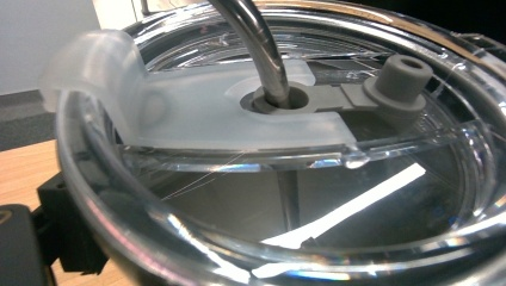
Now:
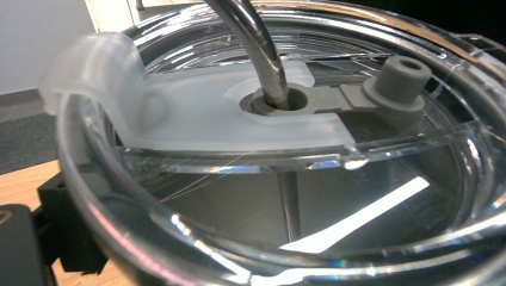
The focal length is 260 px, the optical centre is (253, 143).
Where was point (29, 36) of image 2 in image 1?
[38, 37]
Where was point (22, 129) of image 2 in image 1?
[29, 127]
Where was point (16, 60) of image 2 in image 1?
[25, 60]
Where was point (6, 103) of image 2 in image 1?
[13, 102]
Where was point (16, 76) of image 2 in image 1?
[24, 76]
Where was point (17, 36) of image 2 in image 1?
[27, 37]
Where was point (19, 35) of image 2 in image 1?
[29, 36]
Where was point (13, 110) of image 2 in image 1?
[20, 109]
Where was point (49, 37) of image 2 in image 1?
[57, 38]
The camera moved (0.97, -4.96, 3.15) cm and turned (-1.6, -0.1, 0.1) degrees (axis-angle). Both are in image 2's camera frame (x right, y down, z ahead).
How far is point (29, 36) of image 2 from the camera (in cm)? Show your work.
Match in image 1: (38, 37)
Lens distortion: small
Corrected for the turn = (38, 37) rotated by (1.6, 0.1, -0.1) degrees = (36, 29)
Shift in x = 36 - 29 = 7 px, too small to triangulate
Depth ≈ 131.5 cm
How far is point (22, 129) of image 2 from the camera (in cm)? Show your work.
Match in image 1: (29, 127)
Lens distortion: small
Corrected for the turn = (29, 127) rotated by (1.6, 0.1, -0.1) degrees = (29, 120)
Shift in y = 120 - 129 = -9 px, too small to triangulate
Depth ≈ 131.7 cm
